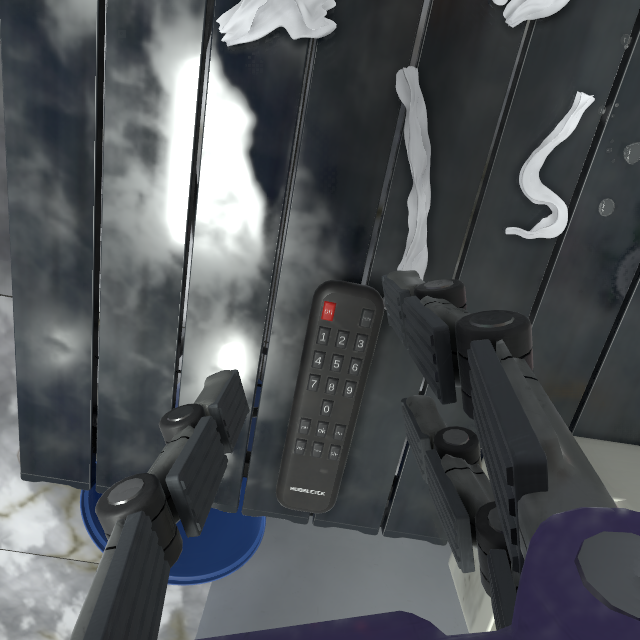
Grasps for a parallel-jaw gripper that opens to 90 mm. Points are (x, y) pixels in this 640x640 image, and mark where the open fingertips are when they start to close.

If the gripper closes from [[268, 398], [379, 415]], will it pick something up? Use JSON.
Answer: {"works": true}

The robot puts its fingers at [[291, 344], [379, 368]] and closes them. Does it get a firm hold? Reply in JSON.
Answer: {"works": true}

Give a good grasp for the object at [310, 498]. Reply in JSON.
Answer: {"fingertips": [[277, 393], [372, 409]]}

